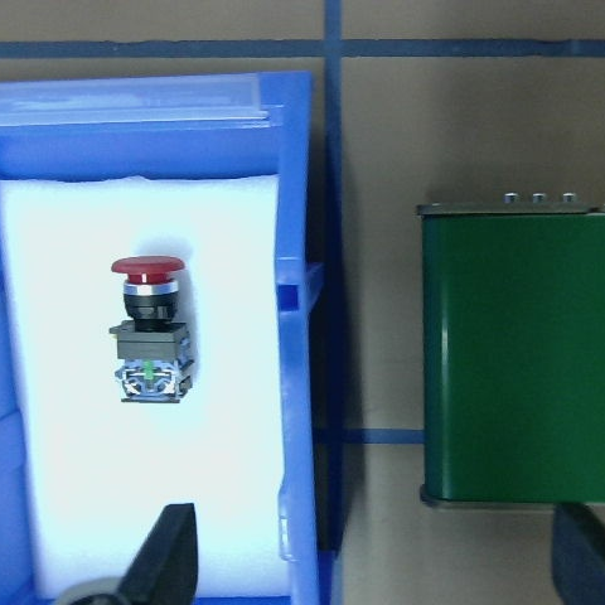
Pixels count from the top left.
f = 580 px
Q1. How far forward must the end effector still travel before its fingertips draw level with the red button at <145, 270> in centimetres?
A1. 14.9 cm.

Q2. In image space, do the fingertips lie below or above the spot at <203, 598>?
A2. Above.

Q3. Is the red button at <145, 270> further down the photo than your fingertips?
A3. No.

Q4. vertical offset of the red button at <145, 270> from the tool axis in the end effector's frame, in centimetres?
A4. Up 5.9 cm.

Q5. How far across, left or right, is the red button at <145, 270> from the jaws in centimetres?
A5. Left 11.1 cm.

